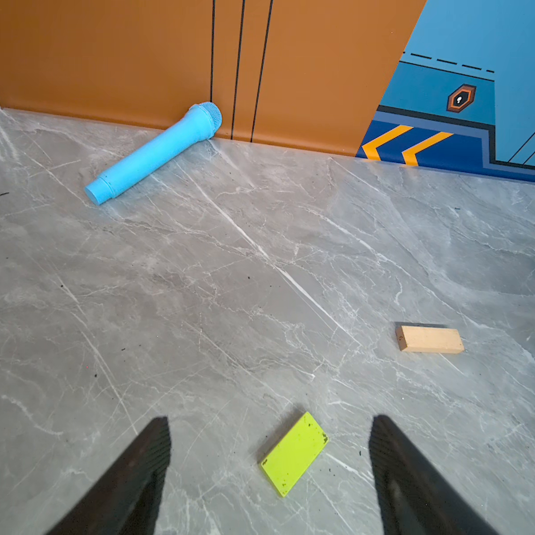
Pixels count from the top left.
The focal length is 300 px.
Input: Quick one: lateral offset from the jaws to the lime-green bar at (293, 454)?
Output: 0.8 inches to the right
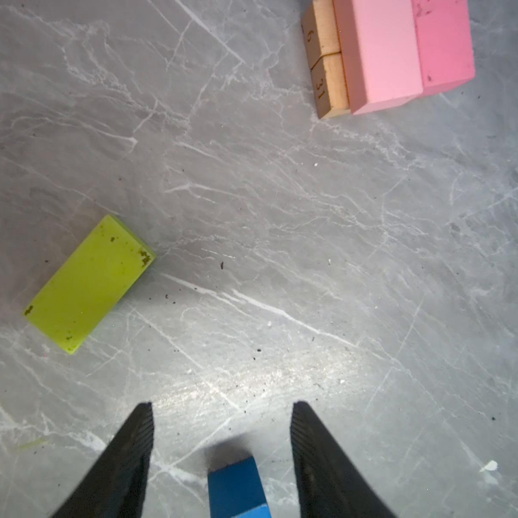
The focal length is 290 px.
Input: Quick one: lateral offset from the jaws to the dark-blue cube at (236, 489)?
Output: 0.3 inches to the right
